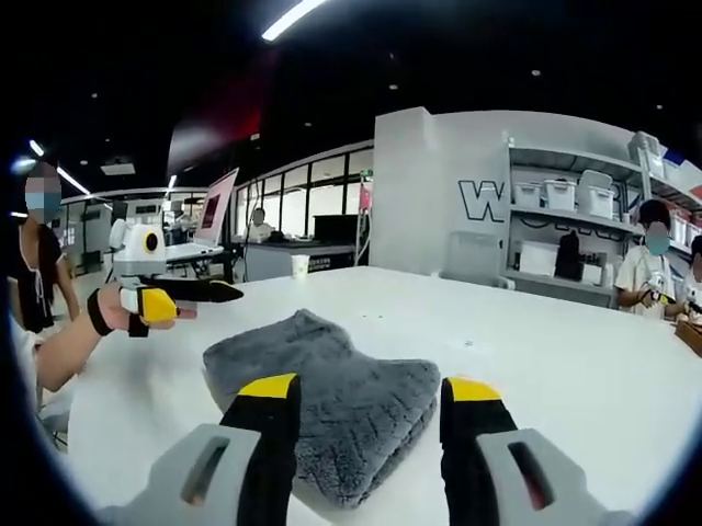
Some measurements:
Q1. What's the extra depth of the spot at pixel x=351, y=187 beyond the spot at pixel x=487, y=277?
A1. about 2.21 m

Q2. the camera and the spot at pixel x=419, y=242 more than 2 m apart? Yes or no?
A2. yes

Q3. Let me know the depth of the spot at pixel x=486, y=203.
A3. about 2.24 m

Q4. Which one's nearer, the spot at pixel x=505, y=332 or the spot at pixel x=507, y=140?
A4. the spot at pixel x=505, y=332

